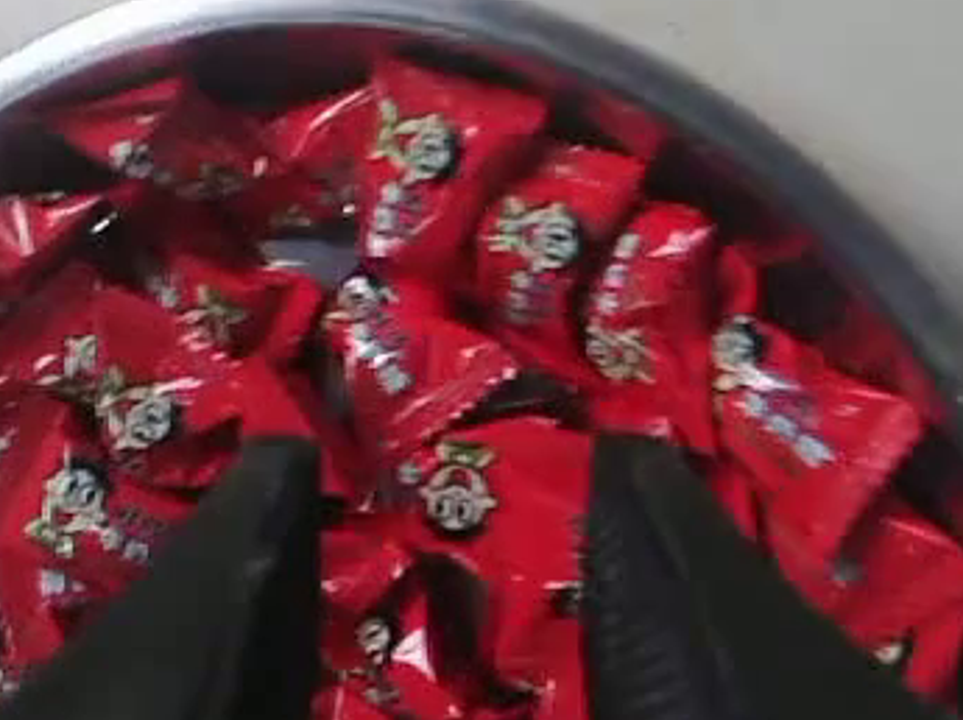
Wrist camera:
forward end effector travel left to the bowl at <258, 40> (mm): 117
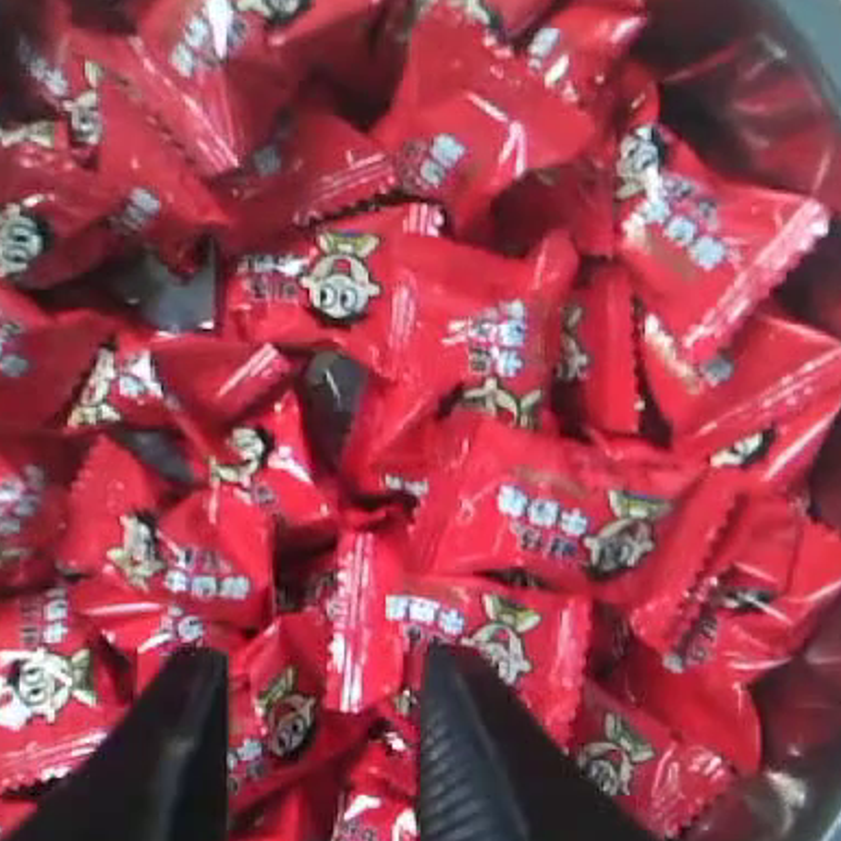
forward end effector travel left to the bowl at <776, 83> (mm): 62
